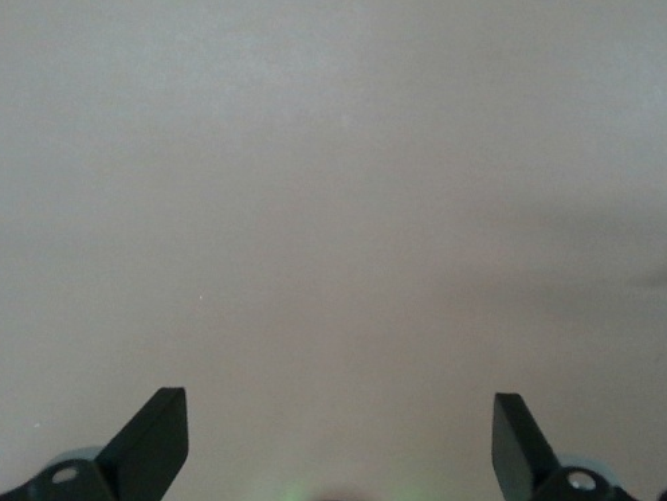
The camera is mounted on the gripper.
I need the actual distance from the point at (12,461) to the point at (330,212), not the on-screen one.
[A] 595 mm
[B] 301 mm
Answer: [A]
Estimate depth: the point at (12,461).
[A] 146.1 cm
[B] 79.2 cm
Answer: [B]
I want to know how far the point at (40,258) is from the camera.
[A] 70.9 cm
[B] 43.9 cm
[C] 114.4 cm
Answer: [A]
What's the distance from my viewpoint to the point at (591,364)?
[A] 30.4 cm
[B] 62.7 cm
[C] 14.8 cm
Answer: [B]
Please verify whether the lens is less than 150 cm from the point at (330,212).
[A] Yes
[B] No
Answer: [A]
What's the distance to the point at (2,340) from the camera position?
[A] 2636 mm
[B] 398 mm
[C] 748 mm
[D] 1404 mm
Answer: [C]
